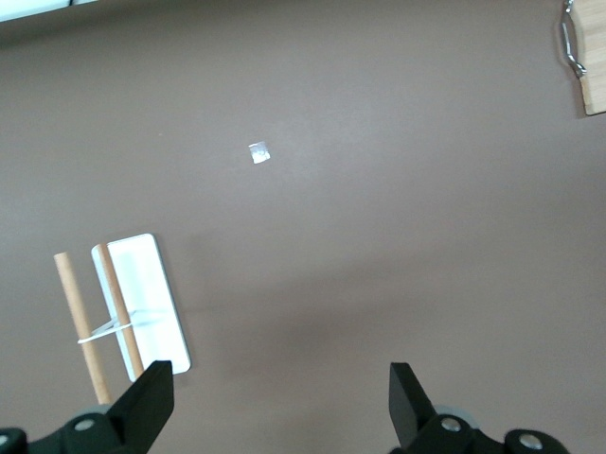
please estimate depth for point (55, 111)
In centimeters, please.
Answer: 57.8 cm
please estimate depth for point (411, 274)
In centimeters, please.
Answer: 58.9 cm
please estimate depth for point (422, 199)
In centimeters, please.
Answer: 57.8 cm
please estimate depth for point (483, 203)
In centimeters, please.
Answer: 57.6 cm
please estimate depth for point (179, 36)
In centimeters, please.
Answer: 56.3 cm
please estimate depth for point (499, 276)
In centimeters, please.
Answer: 58.6 cm
